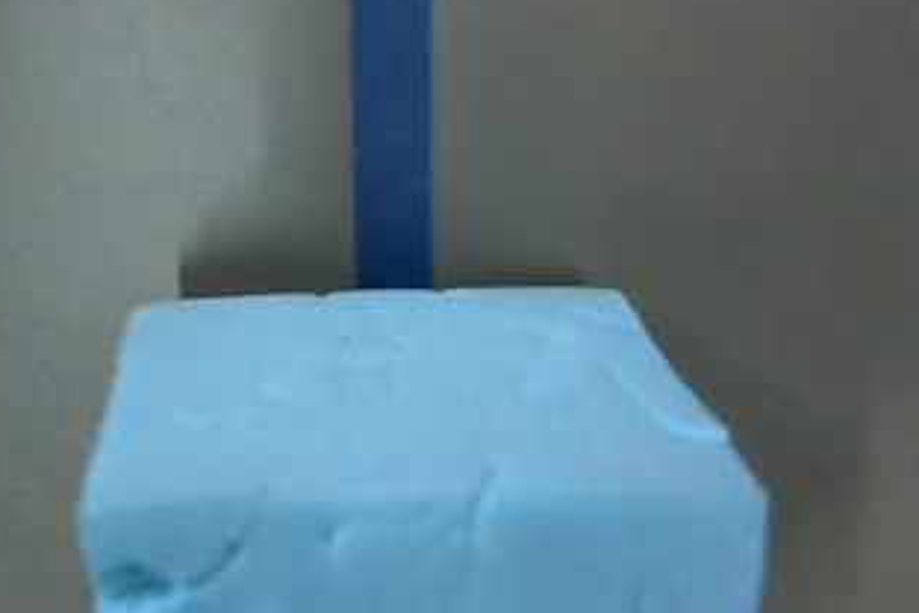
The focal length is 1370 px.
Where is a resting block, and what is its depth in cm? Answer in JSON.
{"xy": [425, 546], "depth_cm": 11.5}
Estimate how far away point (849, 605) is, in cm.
18.6
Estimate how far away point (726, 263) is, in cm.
17.3
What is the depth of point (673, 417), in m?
0.128
